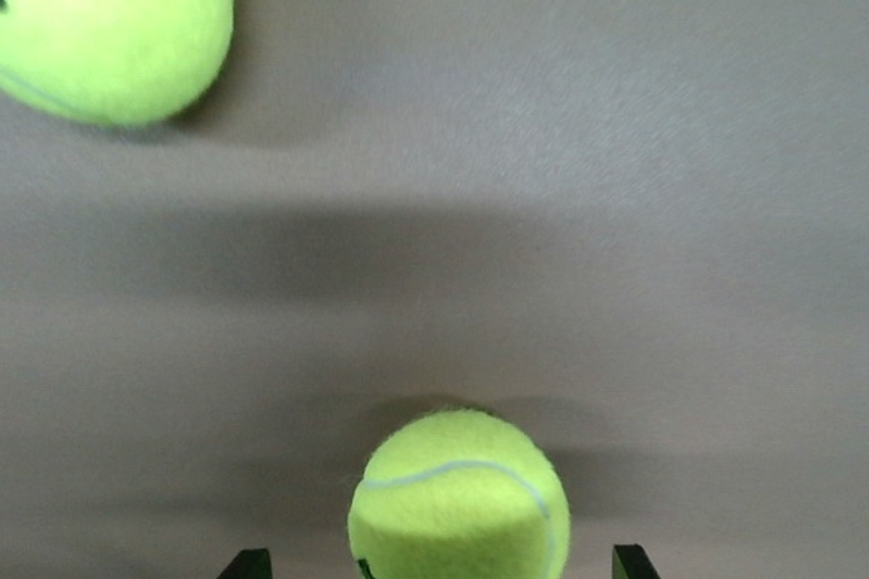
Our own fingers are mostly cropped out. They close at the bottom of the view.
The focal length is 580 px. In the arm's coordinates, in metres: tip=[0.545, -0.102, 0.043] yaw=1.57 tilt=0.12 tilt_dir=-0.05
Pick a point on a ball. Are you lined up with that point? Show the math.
Ball: pixel (462, 526)
Spot straight below the gripper: (443, 560)
Offset right in the image: about 0.006 m
Offset up in the image: about 0.016 m
Image right, in the arm's axes = (cos(yaw), sin(yaw)) = (cos(1.57), sin(1.57)) = (0.001, 1.000)
Image up, in the arm's axes = (-sin(yaw), cos(yaw)) = (-1.000, 0.001)
Move = offset right * image right + offset up * image up = 0.006 * (0.001, 1.000) + 0.016 * (-1.000, 0.001) = (-0.016, 0.006) m
Goal = tip + move = (0.545, -0.102) + (-0.016, 0.006) = (0.529, -0.096) m
Length of the move = sqrt((-0.016)^2 + 0.006^2) = 0.017 m
Lined up (within 0.02 m)? 0.017 < 0.02, so yes
